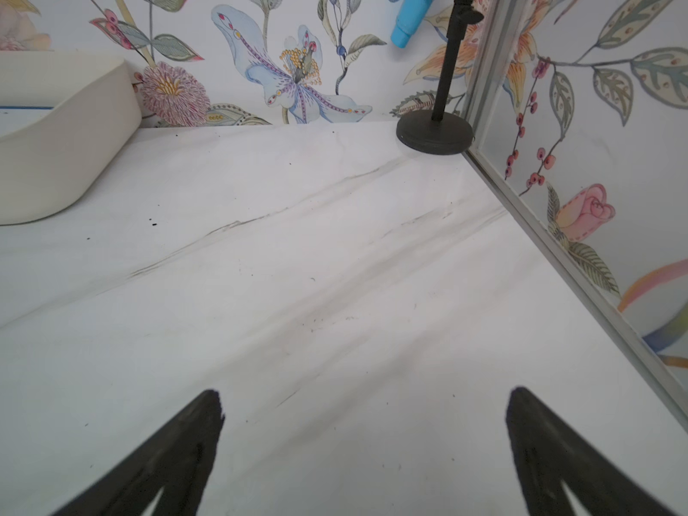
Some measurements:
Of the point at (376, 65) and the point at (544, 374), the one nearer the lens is the point at (544, 374).
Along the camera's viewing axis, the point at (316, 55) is forty-one centimetres out.
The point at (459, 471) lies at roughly sixteen centimetres from the camera.
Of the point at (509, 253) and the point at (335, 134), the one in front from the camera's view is the point at (509, 253).
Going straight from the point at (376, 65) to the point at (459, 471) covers forty-six centimetres.
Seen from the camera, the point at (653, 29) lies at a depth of twenty-four centimetres.
